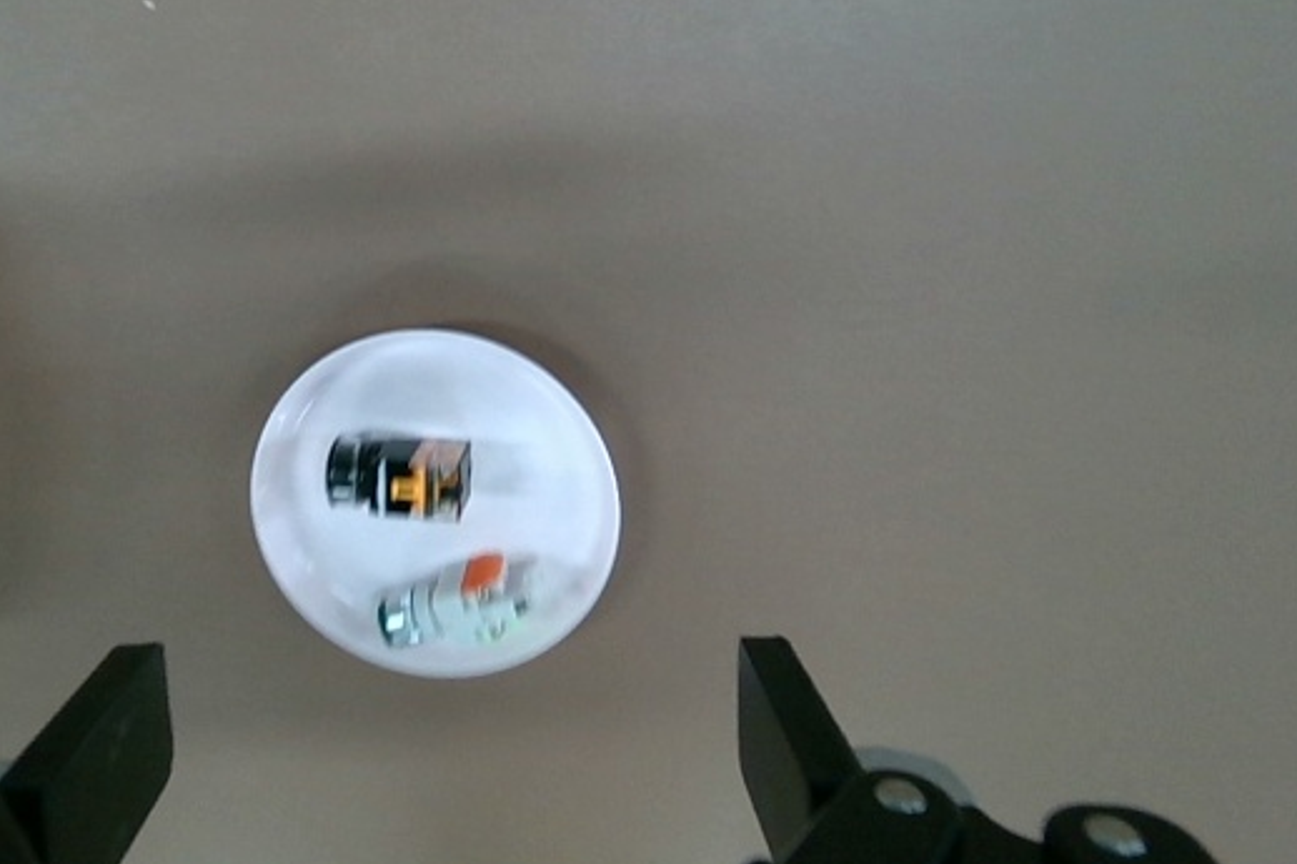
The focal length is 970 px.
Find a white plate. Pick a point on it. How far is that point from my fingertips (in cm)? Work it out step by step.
Where the fingertips would meet: at (452, 657), depth ≈ 16.4 cm
White plate: at (542, 502), depth ≈ 48.7 cm
Ahead = object depth - fingertip depth = 48.7 - 16.4 = 32.3 cm
Right of the fingertips ≈ 2.4 cm
Down from the fingertips ≈ 3.9 cm
Distance = √(ahead² + right² + down²) = √(32.3² + 2.4² + 3.9²) = 32.6 cm
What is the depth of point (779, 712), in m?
0.124
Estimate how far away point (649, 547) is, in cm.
49.0
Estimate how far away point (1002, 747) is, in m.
0.492
